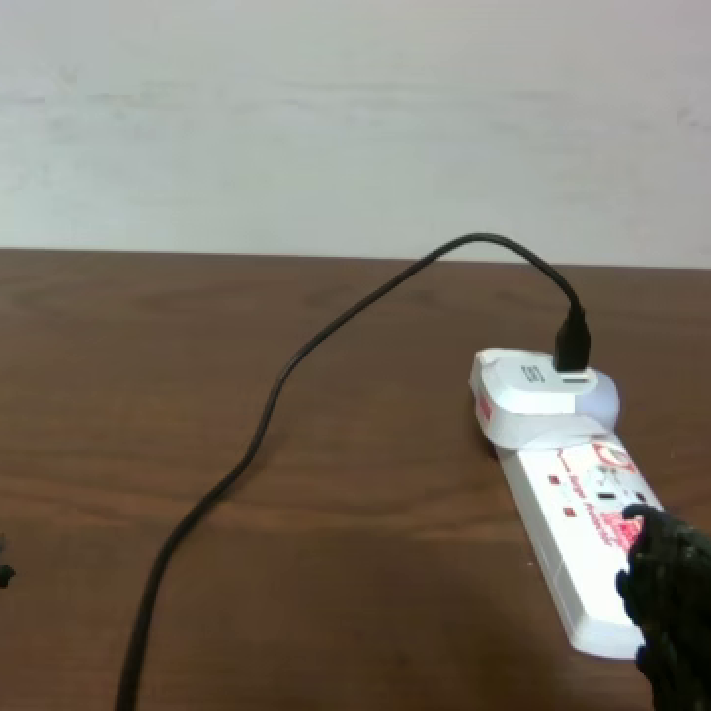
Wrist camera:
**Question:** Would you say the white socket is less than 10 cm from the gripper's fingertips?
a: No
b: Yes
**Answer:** a

